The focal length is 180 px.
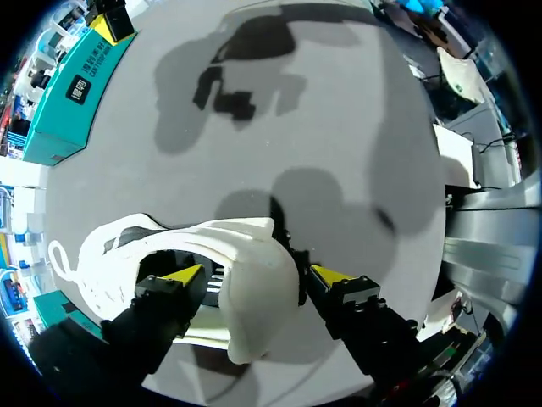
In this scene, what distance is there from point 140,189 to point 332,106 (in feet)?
0.84

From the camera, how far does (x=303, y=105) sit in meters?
0.18

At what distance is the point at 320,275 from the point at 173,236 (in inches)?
3.50

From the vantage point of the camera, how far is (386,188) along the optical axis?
166 mm

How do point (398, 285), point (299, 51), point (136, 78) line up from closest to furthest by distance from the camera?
point (398, 285) → point (299, 51) → point (136, 78)

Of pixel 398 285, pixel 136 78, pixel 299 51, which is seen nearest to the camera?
pixel 398 285

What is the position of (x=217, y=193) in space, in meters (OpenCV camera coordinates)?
(-0.048, -0.008, 0.182)

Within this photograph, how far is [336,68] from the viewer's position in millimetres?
176

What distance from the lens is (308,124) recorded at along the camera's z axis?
0.18m

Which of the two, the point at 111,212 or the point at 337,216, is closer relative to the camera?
the point at 337,216

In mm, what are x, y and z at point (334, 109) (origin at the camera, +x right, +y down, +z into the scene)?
(82, -106, 175)

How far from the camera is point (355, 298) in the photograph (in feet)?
0.21

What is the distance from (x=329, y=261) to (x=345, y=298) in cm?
11.3

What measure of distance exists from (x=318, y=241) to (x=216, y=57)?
0.28m

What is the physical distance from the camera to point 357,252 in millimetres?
167

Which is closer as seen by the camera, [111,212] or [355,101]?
[355,101]

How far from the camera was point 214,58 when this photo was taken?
192 millimetres

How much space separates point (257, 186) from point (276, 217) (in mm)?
36

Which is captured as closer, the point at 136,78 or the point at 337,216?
the point at 337,216

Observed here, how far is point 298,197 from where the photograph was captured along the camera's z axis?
0.17m

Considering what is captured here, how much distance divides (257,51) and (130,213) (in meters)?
0.28

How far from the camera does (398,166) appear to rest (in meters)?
0.17

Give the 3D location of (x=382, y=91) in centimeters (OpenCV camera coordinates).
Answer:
(16.2, -15.0, 16.9)
